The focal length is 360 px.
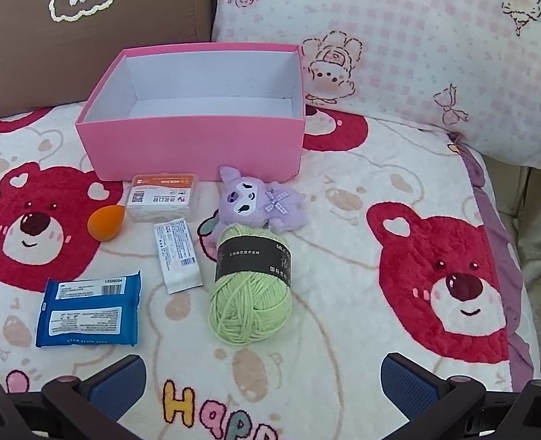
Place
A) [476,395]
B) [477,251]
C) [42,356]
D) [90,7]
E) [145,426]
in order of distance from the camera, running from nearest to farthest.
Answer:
[476,395]
[145,426]
[42,356]
[477,251]
[90,7]

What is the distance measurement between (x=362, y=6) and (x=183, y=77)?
0.308 m

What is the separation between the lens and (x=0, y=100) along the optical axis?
0.556 m

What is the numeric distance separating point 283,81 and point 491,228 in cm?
39.2

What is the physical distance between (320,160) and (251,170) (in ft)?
0.363

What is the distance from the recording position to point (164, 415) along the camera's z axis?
0.293 meters

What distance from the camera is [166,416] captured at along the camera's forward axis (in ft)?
0.960

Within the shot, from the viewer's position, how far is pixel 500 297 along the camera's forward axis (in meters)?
0.383

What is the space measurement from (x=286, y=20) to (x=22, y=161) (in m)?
0.487

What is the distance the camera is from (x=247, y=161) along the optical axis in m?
0.457

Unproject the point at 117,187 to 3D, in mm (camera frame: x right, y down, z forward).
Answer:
(-214, -51, 484)

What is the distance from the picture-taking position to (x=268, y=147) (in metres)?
0.438

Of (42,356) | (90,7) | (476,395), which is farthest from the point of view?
(90,7)

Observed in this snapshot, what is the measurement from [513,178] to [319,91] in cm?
52.5

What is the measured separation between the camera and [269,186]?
0.448 metres

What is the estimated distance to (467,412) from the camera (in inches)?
2.62

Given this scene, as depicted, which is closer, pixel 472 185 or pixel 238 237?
pixel 238 237

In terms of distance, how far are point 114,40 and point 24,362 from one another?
0.498 metres

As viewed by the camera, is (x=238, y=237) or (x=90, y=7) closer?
(x=238, y=237)

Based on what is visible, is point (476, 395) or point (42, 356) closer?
point (476, 395)

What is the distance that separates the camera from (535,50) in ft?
1.429

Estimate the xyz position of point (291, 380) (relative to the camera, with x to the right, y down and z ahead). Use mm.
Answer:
(20, 151, 323)

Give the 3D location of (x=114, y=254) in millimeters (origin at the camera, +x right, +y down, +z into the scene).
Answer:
(-189, 38, 415)
